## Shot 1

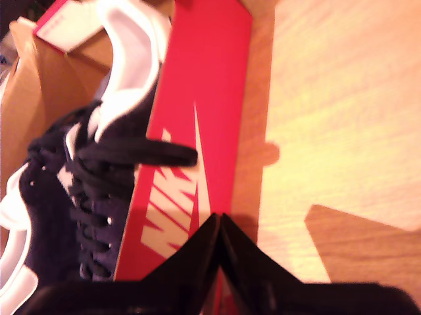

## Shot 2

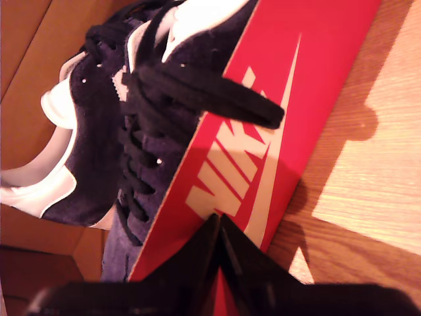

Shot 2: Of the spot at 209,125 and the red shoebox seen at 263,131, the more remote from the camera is the red shoebox seen at 263,131.
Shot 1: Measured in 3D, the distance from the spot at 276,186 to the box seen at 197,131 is 6 centimeters.
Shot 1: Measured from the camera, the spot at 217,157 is 21 centimeters away.
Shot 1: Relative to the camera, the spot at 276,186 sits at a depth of 20 centimeters.
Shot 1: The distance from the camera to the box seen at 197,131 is 19 centimeters.
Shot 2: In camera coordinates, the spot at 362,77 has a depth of 17 centimeters.
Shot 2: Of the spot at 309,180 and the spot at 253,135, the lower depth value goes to the spot at 253,135.
